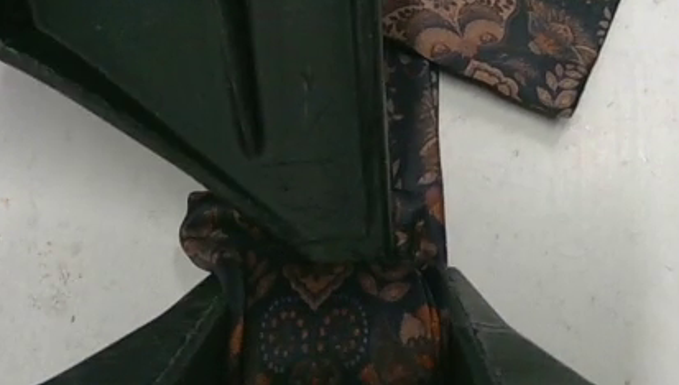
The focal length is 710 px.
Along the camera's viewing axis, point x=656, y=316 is 147 mm out.
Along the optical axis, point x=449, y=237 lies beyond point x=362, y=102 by 47 mm.
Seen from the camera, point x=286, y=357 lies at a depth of 117 mm.
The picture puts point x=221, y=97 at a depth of 109 mm.
